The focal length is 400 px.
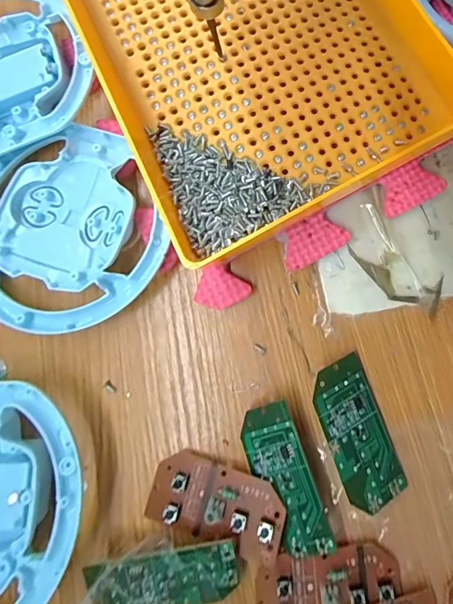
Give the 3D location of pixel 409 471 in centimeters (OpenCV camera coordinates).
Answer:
(8.5, 7.3, 19.9)

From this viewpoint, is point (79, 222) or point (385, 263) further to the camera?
point (79, 222)

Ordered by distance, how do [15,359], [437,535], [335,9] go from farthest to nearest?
1. [15,359]
2. [437,535]
3. [335,9]

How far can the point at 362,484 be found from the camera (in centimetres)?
19.4

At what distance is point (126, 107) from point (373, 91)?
12.7cm

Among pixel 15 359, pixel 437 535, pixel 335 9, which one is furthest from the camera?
pixel 15 359

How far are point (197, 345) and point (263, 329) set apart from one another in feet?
0.109

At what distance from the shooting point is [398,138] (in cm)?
17.2

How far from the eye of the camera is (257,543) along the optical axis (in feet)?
0.673

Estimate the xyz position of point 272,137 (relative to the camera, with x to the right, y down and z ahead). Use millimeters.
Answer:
(22, -82, 187)

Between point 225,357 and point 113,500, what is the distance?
7.7cm

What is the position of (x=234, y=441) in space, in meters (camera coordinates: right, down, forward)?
(0.007, 0.058, 0.214)

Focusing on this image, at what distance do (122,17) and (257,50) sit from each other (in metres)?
0.076

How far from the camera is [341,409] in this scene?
0.639 feet

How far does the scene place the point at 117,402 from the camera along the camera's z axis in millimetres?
227

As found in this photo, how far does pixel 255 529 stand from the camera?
0.205 m

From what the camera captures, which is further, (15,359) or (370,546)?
(15,359)

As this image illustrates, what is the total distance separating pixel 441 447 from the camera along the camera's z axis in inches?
7.73

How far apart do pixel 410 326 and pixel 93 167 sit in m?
0.181

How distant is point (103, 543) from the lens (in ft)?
0.757

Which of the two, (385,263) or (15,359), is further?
(15,359)

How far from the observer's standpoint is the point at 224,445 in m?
0.216

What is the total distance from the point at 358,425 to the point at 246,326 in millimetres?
68
